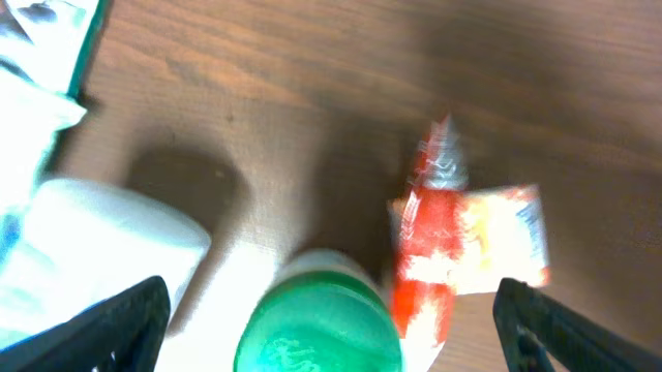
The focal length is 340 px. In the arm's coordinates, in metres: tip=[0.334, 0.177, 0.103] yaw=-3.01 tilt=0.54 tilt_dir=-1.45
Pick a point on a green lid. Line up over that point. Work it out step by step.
Green lid: at (321, 330)
Spot straight below the gripper: (327, 285)
Offset right in the picture ≈ -0.002 m
Offset up in the picture ≈ -0.016 m
Picture right, in the arm's axes = (cos(yaw), sin(yaw)) = (cos(-3.01), sin(-3.01)) = (-0.991, -0.131)
Picture up, in the arm's axes = (-sin(yaw), cos(yaw)) = (0.131, -0.991)
Move = offset right × picture right + offset up × picture up = -0.002 × (-0.991, -0.131) + (-0.016) × (0.131, -0.991) = (0.000, 0.016) m
New position = tip + move = (0.334, 0.177) + (0.000, 0.016) = (0.334, 0.193) m
Distance to move = √(0.000² + 0.016²) = 0.016 m
Lined up already (within 0.02 m)? 0.016 < 0.02, so yes
